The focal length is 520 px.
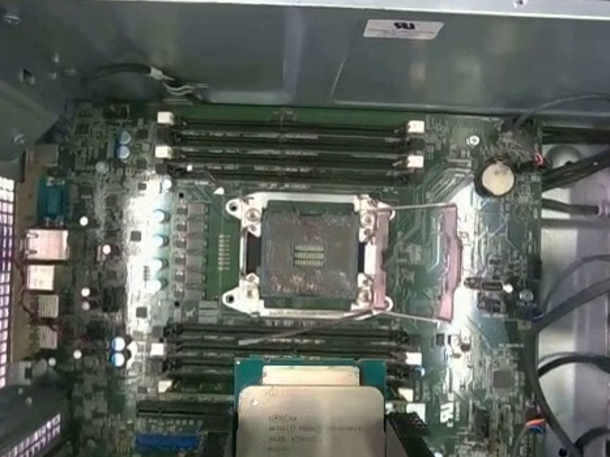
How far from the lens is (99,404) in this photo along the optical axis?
0.307 meters

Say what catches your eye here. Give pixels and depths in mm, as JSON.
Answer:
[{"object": "cpu", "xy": [310, 451], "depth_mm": 144}, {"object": "open dark socket", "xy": [307, 255], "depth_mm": 315}]

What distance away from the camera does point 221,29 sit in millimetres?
205

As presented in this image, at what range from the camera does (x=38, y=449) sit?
0.265 meters

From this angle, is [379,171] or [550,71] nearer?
[550,71]

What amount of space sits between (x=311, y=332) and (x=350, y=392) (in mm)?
169

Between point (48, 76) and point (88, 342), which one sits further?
point (88, 342)

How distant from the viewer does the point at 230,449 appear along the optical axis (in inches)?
5.26

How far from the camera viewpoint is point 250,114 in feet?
1.052

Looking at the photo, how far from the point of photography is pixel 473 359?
321 mm

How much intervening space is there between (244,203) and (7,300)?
14.2 centimetres

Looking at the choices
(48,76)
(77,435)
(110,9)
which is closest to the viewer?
(110,9)

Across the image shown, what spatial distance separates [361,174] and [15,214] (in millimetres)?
200

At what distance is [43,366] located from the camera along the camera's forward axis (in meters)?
0.300

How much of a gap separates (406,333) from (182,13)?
220 millimetres

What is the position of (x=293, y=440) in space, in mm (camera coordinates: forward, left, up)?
(144, 3, -60)

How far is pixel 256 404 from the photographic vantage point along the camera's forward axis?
0.144m

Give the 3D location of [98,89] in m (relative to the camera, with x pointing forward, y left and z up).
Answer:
(0.289, 0.118, 0.079)
